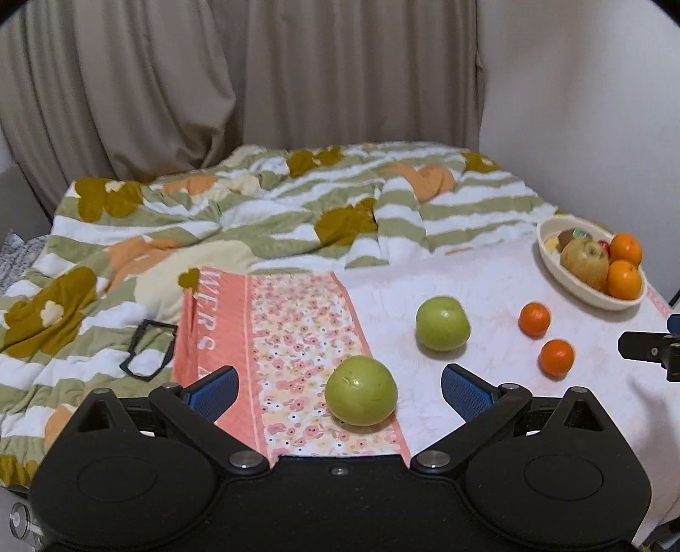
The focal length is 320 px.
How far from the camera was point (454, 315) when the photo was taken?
0.266 m

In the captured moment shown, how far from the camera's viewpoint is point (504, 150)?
1.154 meters

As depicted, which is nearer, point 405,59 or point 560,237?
point 560,237

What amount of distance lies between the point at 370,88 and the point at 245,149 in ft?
1.980

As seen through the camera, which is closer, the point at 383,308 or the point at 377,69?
the point at 383,308

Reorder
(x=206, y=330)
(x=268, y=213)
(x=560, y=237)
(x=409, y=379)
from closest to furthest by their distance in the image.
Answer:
1. (x=409, y=379)
2. (x=206, y=330)
3. (x=560, y=237)
4. (x=268, y=213)

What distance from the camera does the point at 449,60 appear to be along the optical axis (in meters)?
1.102

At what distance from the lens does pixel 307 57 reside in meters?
1.018

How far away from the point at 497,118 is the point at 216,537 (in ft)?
5.011

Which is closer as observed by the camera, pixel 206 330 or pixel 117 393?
pixel 206 330

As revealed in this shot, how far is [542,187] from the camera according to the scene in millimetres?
1013

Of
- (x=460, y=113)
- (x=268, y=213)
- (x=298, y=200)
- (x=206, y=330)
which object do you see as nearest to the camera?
(x=206, y=330)

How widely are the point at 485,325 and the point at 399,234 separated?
1.292ft

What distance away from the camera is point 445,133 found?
1395 millimetres

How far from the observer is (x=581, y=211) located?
0.854 meters

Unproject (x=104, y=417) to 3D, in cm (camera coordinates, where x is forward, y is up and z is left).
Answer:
(7.5, -3.9, 7.5)

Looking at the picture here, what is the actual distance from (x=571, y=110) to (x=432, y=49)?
698 mm

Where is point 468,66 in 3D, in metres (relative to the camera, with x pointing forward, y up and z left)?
(1.068, 1.036, -0.582)

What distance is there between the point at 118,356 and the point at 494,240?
0.855 meters

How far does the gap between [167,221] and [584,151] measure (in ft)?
4.389

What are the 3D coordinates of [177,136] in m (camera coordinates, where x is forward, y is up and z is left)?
(1.028, 0.635, 0.647)

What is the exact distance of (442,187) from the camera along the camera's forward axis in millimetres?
911

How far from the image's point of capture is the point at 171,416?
76 millimetres
